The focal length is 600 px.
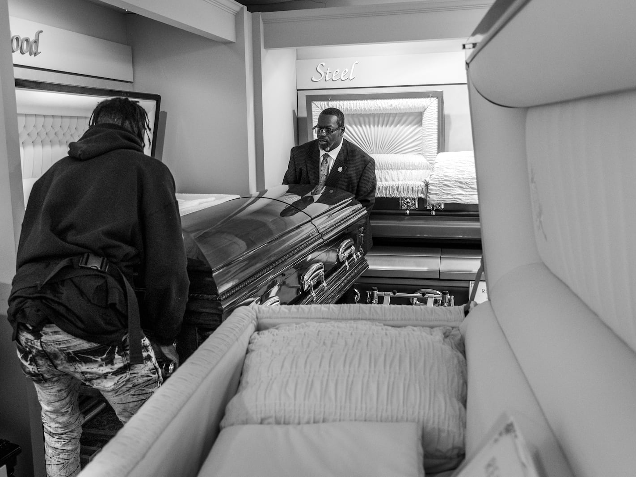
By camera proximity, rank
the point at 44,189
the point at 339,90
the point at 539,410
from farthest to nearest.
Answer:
the point at 339,90 > the point at 44,189 > the point at 539,410

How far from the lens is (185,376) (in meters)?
1.20

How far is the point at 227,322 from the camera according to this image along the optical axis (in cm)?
158

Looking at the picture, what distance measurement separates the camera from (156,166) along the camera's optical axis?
1.89 meters

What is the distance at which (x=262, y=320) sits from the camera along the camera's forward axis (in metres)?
1.74

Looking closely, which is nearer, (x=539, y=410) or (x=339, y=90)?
(x=539, y=410)

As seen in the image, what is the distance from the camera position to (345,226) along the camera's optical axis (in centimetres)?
343

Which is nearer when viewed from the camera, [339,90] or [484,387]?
[484,387]

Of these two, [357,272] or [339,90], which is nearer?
[357,272]

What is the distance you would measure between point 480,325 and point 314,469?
579 millimetres

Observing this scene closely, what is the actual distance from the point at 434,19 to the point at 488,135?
122 inches

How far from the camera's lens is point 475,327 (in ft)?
4.82

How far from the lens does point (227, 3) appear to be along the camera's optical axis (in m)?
4.11

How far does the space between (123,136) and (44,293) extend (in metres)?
0.55

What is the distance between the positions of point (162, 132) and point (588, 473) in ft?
14.3

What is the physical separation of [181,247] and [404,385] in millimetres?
891

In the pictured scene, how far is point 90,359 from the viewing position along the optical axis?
5.92ft

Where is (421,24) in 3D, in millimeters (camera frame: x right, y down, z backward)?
(741, -1526, -4256)

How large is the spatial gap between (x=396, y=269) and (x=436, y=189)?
0.79m

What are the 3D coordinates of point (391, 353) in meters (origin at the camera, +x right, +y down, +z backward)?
(0.18, 0.28, -1.45)

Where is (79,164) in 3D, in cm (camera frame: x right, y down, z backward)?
(-72, -23, -182)

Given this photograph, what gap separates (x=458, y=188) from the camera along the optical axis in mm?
4662

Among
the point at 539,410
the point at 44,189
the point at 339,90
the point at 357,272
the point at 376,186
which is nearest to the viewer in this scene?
the point at 539,410
